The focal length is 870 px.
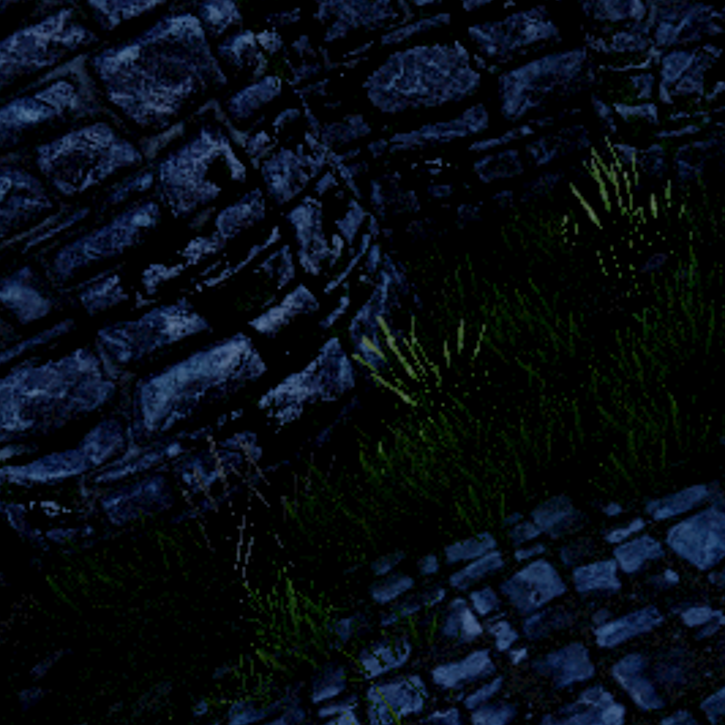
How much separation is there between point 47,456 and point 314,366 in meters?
2.25

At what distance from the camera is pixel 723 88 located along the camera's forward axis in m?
7.75

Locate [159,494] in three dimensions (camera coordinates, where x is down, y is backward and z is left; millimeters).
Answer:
(1054, -7234, 1601)

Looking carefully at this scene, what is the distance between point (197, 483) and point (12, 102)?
3.14 m

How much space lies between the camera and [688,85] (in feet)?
25.8

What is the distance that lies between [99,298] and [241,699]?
3.21m

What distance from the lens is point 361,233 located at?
8.25 meters

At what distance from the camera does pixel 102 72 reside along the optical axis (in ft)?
20.4

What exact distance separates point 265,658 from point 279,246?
10.8 ft

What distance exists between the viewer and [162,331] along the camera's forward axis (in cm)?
697

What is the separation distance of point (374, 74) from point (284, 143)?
265cm

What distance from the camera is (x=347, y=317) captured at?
7655 mm

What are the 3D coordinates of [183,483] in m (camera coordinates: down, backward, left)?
(0.97, -7.23, 1.41)

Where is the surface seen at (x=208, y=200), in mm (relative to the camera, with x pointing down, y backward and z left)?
(-1249, -6778, 1154)

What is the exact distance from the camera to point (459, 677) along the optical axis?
4822mm

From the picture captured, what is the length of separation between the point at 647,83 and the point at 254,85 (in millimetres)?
3773

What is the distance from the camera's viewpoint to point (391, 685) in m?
4.97

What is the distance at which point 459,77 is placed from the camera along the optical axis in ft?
30.9
